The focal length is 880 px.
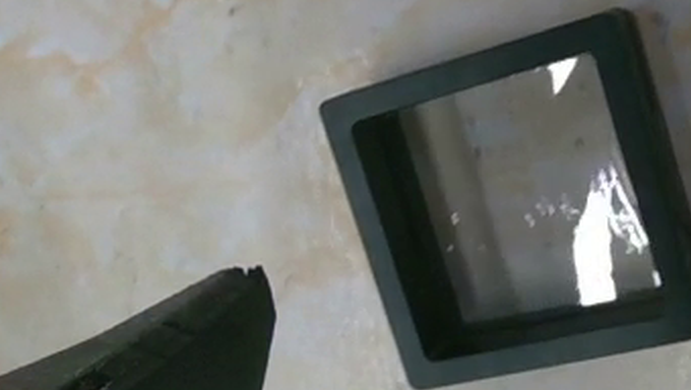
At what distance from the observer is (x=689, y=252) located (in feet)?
0.561

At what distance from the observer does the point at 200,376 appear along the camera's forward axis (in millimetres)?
129

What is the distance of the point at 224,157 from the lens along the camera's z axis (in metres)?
0.243

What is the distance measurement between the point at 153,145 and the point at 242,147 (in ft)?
0.095

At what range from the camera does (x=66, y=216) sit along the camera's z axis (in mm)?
276

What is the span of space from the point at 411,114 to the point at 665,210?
0.219ft

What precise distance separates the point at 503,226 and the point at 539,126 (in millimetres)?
26

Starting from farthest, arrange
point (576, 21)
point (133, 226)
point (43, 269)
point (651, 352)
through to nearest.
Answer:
point (43, 269) > point (133, 226) > point (651, 352) > point (576, 21)

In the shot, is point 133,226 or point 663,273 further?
point 133,226

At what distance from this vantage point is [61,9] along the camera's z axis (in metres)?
0.259

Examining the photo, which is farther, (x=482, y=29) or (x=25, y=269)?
(x=25, y=269)

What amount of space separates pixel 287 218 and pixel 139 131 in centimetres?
5.0

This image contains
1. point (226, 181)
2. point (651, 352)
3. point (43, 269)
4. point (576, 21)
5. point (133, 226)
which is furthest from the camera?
point (43, 269)

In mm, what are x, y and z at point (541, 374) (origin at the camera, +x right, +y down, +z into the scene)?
(48, 44, 211)

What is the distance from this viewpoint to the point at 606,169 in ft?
0.622

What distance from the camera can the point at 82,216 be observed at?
10.75 inches

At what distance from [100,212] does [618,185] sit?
0.494 ft

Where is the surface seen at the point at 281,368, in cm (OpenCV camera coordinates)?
(-1.6, 4.7, 25.1)

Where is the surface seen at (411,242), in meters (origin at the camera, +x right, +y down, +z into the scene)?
(0.016, 0.011, 0.206)

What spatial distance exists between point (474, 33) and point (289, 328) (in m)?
0.096

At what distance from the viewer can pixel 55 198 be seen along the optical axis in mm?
277

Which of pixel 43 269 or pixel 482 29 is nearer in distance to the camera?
pixel 482 29

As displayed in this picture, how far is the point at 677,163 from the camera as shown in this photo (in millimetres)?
182
